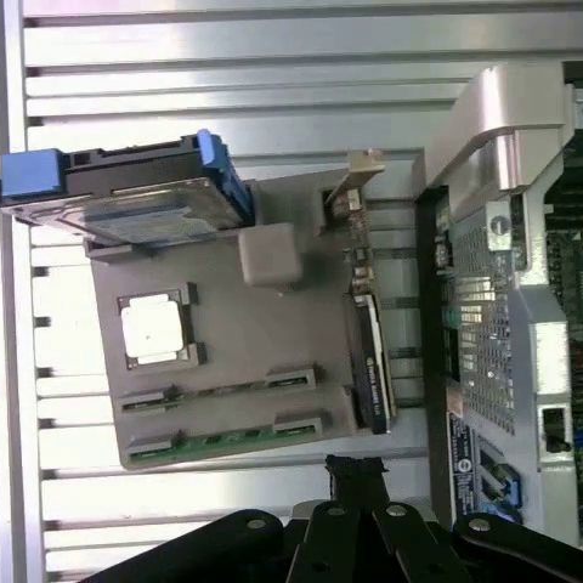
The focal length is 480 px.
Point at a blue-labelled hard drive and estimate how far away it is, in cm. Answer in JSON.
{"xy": [160, 194], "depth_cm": 23.8}
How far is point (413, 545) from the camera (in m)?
0.091
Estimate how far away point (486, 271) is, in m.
0.269
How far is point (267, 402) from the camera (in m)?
0.368
